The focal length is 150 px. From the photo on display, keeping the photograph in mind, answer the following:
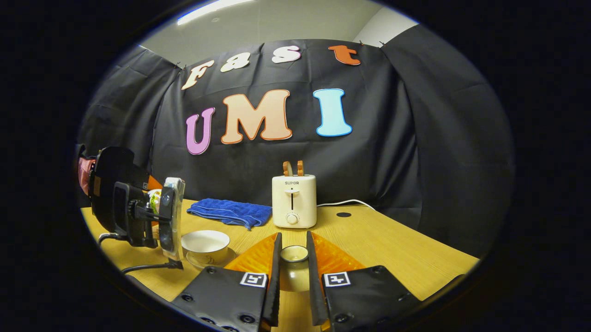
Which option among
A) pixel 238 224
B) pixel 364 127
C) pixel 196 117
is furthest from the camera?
pixel 196 117

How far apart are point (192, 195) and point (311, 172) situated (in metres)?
0.83

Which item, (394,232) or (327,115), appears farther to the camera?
(327,115)

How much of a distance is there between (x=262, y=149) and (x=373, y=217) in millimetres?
634

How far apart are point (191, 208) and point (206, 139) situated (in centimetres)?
52.9

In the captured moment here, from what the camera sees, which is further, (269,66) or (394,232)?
(269,66)

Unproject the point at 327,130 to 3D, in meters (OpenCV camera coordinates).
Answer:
(0.162, -0.223, 0.694)

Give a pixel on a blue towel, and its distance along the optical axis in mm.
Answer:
(231,213), 468 mm

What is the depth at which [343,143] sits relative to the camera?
67.9 cm

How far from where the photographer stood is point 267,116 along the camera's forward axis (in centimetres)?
73.6

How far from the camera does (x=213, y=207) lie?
50.3 cm

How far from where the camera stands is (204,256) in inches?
6.23

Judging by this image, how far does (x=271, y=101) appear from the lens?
730 mm

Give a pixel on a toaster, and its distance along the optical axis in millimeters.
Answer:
(294,201), 406 millimeters

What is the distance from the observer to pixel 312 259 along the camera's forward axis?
0.286 ft

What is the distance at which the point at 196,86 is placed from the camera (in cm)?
82.4

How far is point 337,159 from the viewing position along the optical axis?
2.214ft

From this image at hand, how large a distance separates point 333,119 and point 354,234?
0.60 metres

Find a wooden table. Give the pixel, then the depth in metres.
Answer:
(392, 249), 0.222 metres

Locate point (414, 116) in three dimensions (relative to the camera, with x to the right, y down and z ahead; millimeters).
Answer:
(649, -326, 557)
